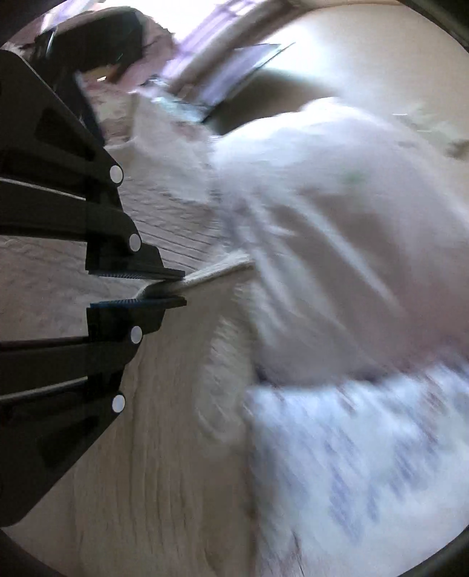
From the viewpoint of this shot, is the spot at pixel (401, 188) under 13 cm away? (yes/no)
no
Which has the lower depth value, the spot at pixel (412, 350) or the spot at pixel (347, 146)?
the spot at pixel (412, 350)
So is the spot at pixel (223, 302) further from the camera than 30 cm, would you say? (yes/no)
no
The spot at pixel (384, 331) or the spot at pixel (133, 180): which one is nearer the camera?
the spot at pixel (384, 331)
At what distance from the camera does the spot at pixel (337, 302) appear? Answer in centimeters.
19.3 cm
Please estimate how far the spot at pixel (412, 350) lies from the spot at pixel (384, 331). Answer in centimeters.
3.7 cm
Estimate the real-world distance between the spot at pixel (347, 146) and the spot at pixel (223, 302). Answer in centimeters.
24.7 cm
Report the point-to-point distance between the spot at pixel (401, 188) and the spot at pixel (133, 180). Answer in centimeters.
29.6 cm
